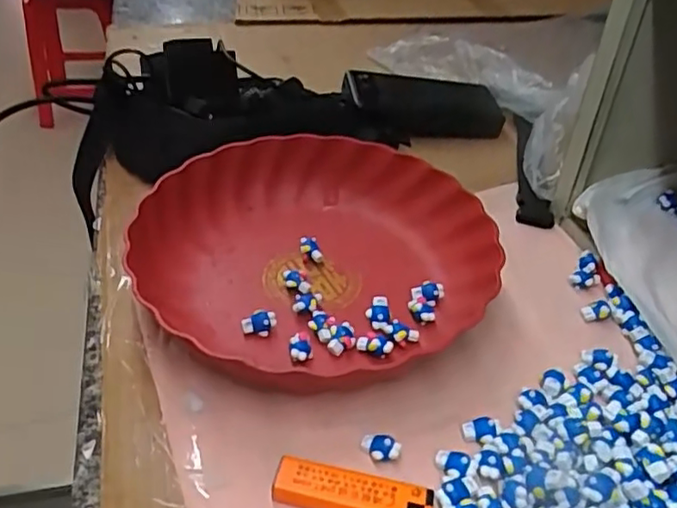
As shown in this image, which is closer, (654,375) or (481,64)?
(654,375)

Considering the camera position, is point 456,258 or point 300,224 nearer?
point 456,258

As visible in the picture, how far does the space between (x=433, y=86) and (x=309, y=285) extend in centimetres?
35.5

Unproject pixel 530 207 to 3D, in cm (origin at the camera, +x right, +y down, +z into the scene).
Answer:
(16.3, -3.9, 53.7)

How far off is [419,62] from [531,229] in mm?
320

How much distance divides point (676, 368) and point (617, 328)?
45 mm

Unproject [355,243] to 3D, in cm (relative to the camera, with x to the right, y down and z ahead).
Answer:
(1.3, -0.9, 51.1)

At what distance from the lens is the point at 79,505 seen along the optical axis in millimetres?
320

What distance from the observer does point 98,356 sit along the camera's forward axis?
0.399 meters

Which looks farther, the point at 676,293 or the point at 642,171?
the point at 642,171

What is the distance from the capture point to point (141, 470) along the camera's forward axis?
1.080 ft

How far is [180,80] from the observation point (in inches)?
28.20

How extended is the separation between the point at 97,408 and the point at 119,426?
2.3cm

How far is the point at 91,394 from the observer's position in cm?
37.6

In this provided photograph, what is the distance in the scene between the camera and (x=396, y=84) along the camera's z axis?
67.2cm

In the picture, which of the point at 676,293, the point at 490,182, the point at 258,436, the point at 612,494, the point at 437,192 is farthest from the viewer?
the point at 490,182

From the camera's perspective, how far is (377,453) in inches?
13.32

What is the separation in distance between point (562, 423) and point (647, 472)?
0.046 meters

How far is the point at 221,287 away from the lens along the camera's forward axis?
0.440 m

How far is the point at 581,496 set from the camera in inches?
12.38

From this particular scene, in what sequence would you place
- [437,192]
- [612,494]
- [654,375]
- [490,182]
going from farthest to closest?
[490,182] → [437,192] → [654,375] → [612,494]

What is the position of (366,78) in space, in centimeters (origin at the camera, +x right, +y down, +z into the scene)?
(2.9, -18.7, 66.3)

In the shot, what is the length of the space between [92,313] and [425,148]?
34.7cm
